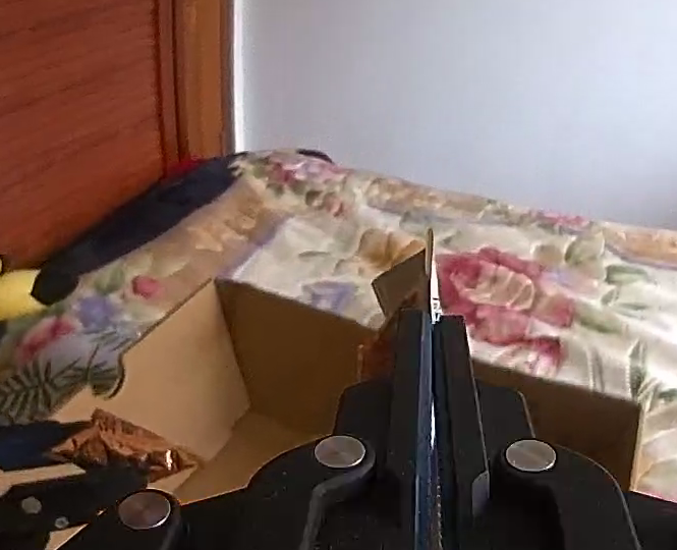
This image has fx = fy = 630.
how far away is the spot at 174,51 from the camera in this shot
(in centimeters) Tell me briefly. -> About 122.9 centimetres.
please estimate depth for the spot at 409,517
(in centimeters) Tell me briefly. -> It's about 7.7 centimetres away.
From the camera, how far is the spot at 247,463? (in centimeters) Tell me briefly. -> Roughly 45.8 centimetres.
Would you say the spot at 490,60 or the spot at 221,548 is farther from the camera? Tell me briefly. -> The spot at 490,60 is farther.
